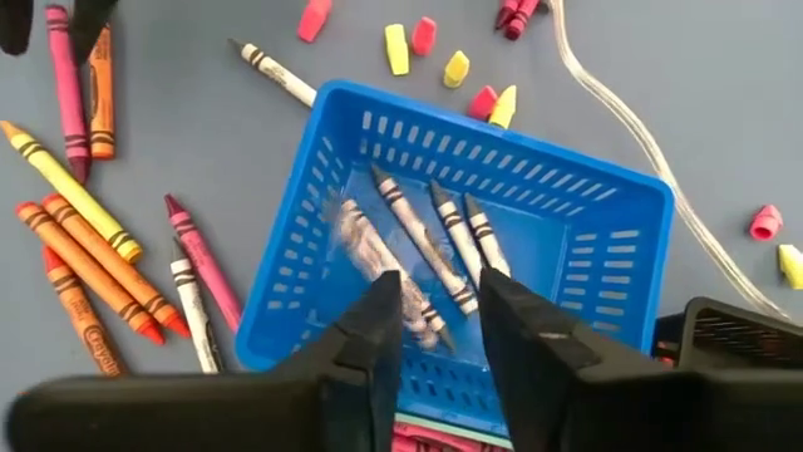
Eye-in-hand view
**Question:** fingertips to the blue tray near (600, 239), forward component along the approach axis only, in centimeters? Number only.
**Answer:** 8.5

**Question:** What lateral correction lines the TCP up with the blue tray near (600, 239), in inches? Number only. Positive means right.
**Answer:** +3.3

